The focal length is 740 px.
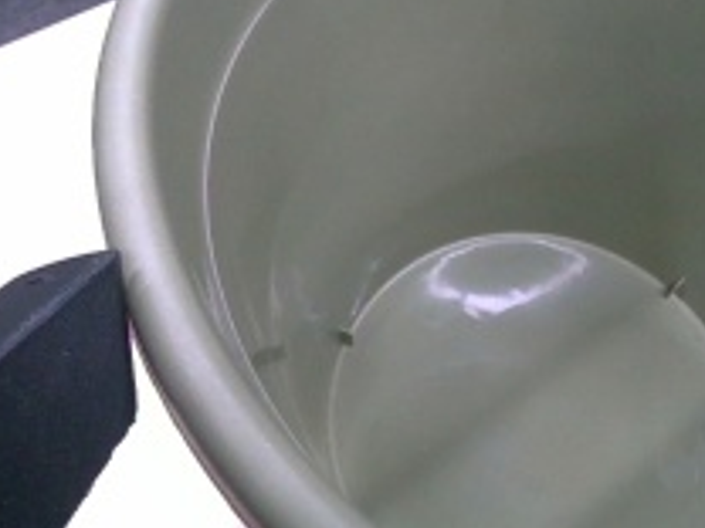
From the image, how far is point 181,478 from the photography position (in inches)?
11.16

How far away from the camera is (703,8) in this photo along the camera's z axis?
0.19 m

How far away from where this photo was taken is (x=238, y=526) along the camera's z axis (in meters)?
0.27

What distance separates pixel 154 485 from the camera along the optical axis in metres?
0.28

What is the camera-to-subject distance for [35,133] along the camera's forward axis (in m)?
0.37

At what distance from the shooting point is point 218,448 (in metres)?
0.09

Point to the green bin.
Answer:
(642,79)
